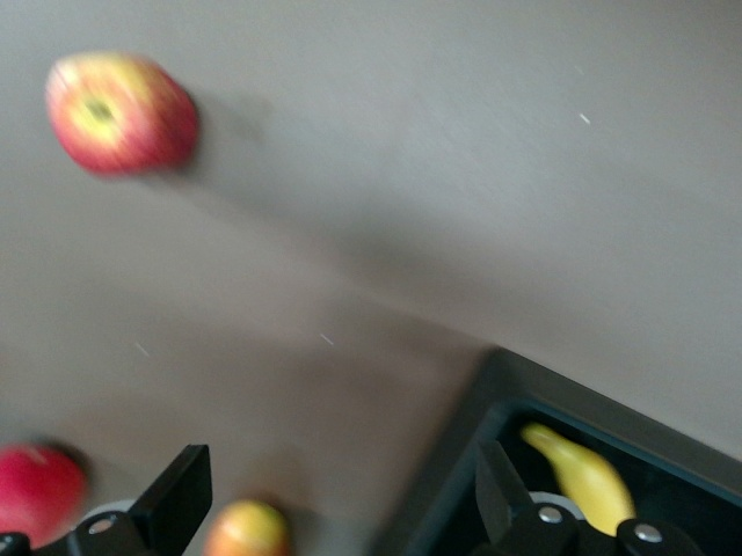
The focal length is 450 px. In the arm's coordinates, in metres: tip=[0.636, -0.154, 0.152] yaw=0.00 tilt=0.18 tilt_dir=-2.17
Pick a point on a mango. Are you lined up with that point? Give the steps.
Mango: at (246, 531)
Spot straight below the gripper: (383, 317)
Gap right in the picture ≈ -0.099 m
Gap up in the picture ≈ -0.153 m
Picture right, in the arm's axes = (cos(yaw), sin(yaw)) = (cos(0.00), sin(0.00)) = (1.000, 0.000)
Picture up, in the arm's axes = (-sin(yaw), cos(yaw)) = (0.000, 1.000)
Move = gap right × picture right + gap up × picture up = -0.099 × (1.000, 0.000) + (-0.153) × (0.000, 1.000) = (-0.099, -0.153) m
Goal = tip + move = (0.636, -0.154) + (-0.099, -0.153) = (0.537, -0.307) m
Distance to move = √((-0.099)² + (-0.153)²) = 0.182 m
Lined up (within 0.02 m)? 0.182 ≥ 0.02, so no
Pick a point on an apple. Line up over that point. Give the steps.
Apple: at (122, 112)
Spot straight below the gripper: (383, 317)
Gap right in the picture ≈ -0.138 m
Gap up in the picture ≈ 0.135 m
Picture right, in the arm's axes = (cos(yaw), sin(yaw)) = (cos(0.00), sin(0.00)) = (1.000, 0.000)
Picture up, in the arm's axes = (-sin(yaw), cos(yaw)) = (0.000, 1.000)
Move = gap right × picture right + gap up × picture up = -0.138 × (1.000, 0.000) + 0.135 × (0.000, 1.000) = (-0.138, 0.135) m
Goal = tip + move = (0.636, -0.154) + (-0.138, 0.135) = (0.498, -0.019) m
Distance to move = √((-0.138)² + 0.135²) = 0.193 m
Lined up to begin with (within 0.02 m)? 0.193 ≥ 0.02, so no
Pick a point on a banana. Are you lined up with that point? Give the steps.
Banana: at (581, 475)
Spot straight below the gripper: (383, 317)
Gap right in the picture ≈ 0.135 m
Gap up in the picture ≈ -0.099 m
Picture right, in the arm's axes = (cos(yaw), sin(yaw)) = (cos(0.00), sin(0.00)) = (1.000, 0.000)
Picture up, in the arm's axes = (-sin(yaw), cos(yaw)) = (0.000, 1.000)
Move = gap right × picture right + gap up × picture up = 0.135 × (1.000, 0.000) + (-0.099) × (0.000, 1.000) = (0.135, -0.099) m
Goal = tip + move = (0.636, -0.154) + (0.135, -0.099) = (0.771, -0.253) m
Distance to move = √(0.135² + (-0.099)²) = 0.167 m
Lined up (within 0.02 m)? 0.167 ≥ 0.02, so no
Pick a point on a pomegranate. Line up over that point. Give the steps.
Pomegranate: at (34, 492)
Spot straight below the gripper: (383, 317)
Gap right in the picture ≈ -0.249 m
Gap up in the picture ≈ -0.120 m
Picture right, in the arm's axes = (cos(yaw), sin(yaw)) = (cos(0.00), sin(0.00)) = (1.000, 0.000)
Picture up, in the arm's axes = (-sin(yaw), cos(yaw)) = (0.000, 1.000)
Move = gap right × picture right + gap up × picture up = -0.249 × (1.000, 0.000) + (-0.120) × (0.000, 1.000) = (-0.249, -0.120) m
Goal = tip + move = (0.636, -0.154) + (-0.249, -0.120) = (0.387, -0.274) m
Distance to move = √((-0.249)² + (-0.120)²) = 0.276 m
Lined up to begin with (within 0.02 m)? 0.276 ≥ 0.02, so no
